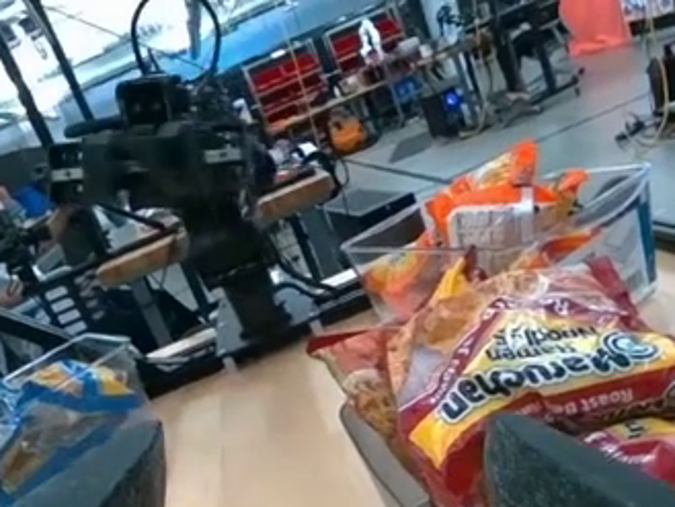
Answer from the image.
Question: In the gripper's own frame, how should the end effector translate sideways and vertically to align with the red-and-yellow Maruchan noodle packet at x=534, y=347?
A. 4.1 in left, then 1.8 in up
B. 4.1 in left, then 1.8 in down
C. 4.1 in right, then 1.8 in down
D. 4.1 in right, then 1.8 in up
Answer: C

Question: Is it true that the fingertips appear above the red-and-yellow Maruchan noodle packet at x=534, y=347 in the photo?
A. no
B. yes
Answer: A

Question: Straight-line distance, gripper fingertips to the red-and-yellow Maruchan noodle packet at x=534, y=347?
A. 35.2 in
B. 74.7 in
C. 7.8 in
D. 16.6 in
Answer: C

